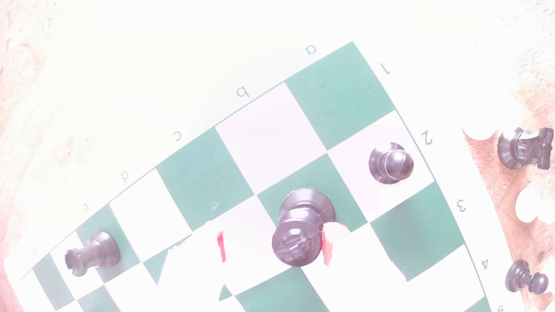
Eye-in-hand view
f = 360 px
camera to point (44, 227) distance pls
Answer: approx. 7.1 inches
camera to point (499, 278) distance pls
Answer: approx. 6.1 inches
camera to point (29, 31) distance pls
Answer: approx. 7.1 inches
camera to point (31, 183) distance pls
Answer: approx. 7.1 inches
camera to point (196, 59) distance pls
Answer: approx. 6.5 inches
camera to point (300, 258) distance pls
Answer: approx. 4.3 inches
